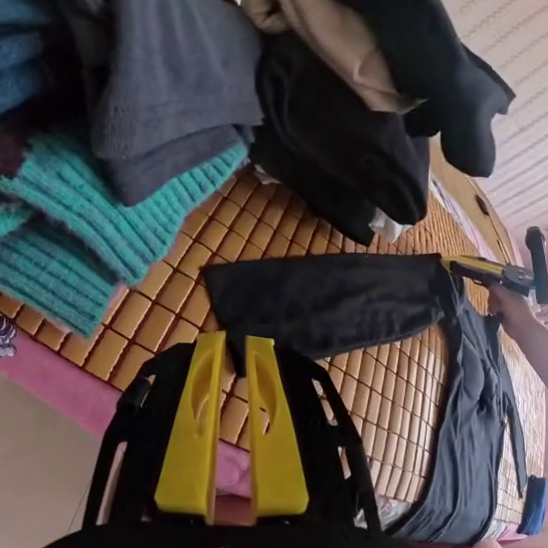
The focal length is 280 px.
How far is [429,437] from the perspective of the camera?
389mm

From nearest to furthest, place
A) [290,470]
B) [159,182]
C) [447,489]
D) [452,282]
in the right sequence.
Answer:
[290,470] < [159,182] < [447,489] < [452,282]

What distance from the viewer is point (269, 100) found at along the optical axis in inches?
8.00

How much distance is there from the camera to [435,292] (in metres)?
0.546

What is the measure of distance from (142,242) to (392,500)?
456mm

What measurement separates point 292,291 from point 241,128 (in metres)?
0.199

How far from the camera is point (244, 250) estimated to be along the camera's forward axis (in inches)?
13.86

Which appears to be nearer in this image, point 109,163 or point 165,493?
point 165,493

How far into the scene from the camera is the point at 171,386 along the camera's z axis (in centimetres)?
8.2

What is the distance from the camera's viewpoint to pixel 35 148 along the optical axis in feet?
0.338

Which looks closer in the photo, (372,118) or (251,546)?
(251,546)

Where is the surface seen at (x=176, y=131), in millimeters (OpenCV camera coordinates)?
(-52, -82, 144)

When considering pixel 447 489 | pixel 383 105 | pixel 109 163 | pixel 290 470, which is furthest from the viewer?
pixel 447 489

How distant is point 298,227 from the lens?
16.56 inches

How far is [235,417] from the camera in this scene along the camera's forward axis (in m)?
0.249

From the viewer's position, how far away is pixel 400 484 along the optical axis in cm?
31.5

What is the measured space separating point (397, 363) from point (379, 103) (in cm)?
35.4

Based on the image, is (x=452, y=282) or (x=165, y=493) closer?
(x=165, y=493)

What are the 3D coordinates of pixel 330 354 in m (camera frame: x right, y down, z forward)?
(0.073, 0.099, 0.342)

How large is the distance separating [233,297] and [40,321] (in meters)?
0.203

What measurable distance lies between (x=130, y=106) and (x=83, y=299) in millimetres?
112

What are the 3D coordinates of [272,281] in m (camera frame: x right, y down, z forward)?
(-0.002, 0.009, 0.344)

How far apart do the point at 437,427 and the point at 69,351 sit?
0.565 m
